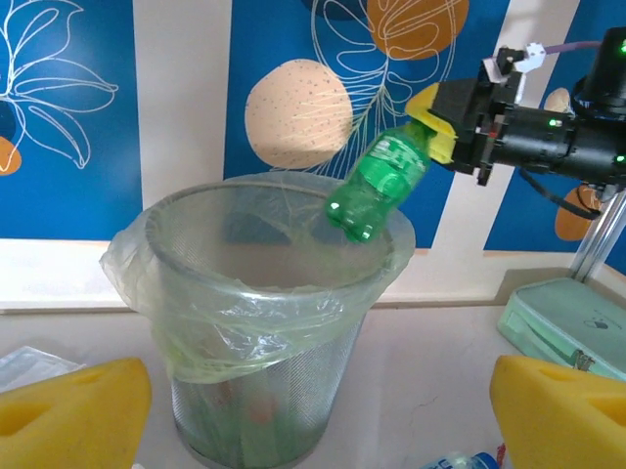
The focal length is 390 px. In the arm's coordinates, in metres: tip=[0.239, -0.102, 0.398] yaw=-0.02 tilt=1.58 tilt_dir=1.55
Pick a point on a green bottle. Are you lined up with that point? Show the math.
Green bottle: pixel (394, 163)
Spot straight below the gripper: below the picture
Gap right in the picture ≈ 0.074 m
Gap up in the picture ≈ 0.281 m
Picture right, in the arm's axes = (cos(yaw), sin(yaw)) = (cos(-0.02), sin(-0.02)) = (1.000, -0.020)
Picture up, in the arm's axes = (-sin(yaw), cos(yaw)) = (0.020, 1.000)
Move = gap right × picture right + gap up × picture up = 0.074 × (1.000, -0.020) + 0.281 × (0.020, 1.000) = (0.080, 0.280) m
Goal = tip + move = (0.239, -0.102) + (0.080, 0.280) = (0.319, 0.178) m
Length of the move = √(0.080² + 0.280²) = 0.291 m
Lined up (within 0.02 m)? 0.291 ≥ 0.02, so no
